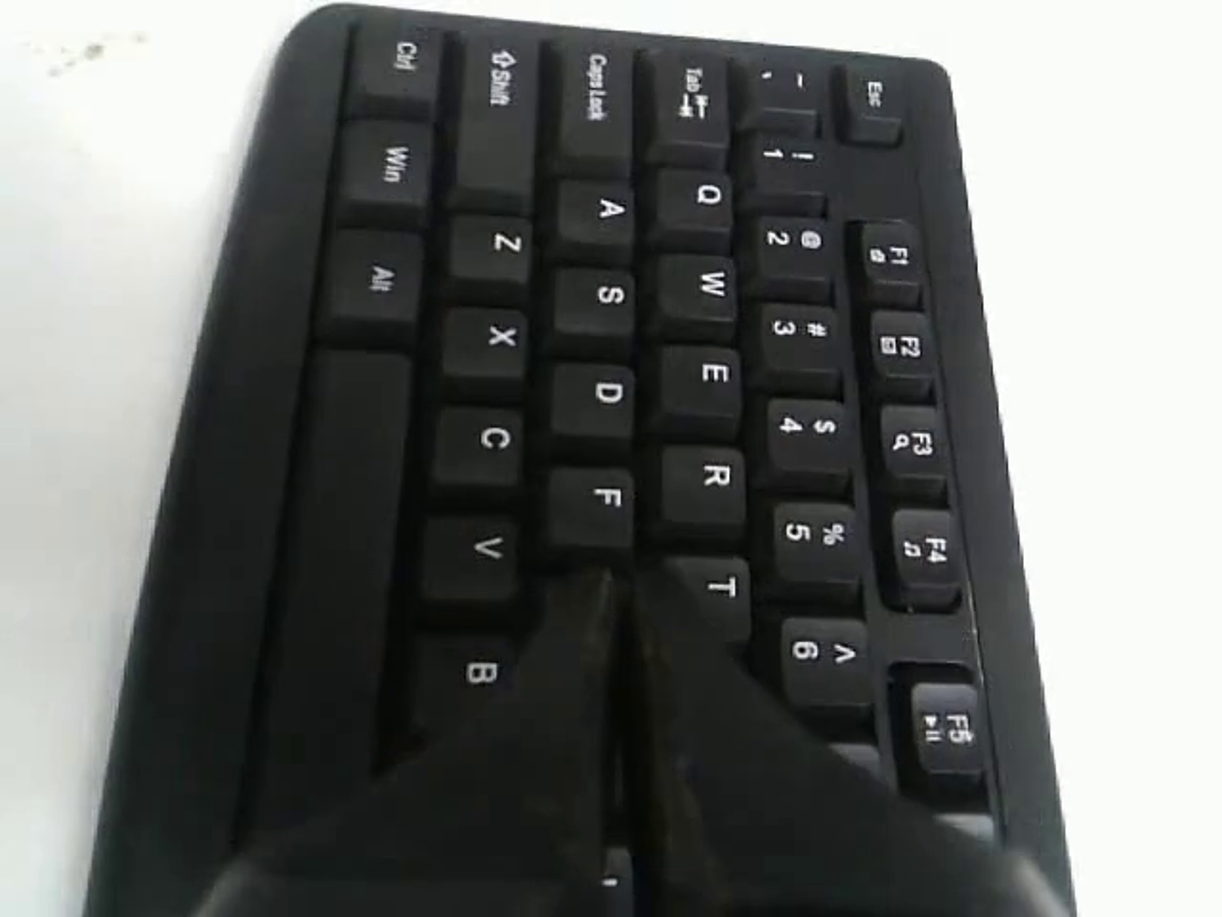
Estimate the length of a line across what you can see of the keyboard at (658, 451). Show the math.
Physical size ≈ 14.6 cm
Endpoints: (171, 463), (1002, 443)
Size in the image = √((1002 - 171)² + (463 - 443)²) = 831 px
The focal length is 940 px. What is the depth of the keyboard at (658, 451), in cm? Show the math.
Distance from the camera = focal length × physical size / size in the image = 940 × 14.6 / 831 = 16.5 cm
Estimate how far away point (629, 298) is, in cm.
17.1
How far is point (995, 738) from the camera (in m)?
0.152
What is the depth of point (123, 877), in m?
0.134
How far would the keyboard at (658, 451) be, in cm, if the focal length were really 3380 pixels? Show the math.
Distance from the camera = focal length × physical size / size in the image = 3380 × 14.6 / 831 = 59.4 cm
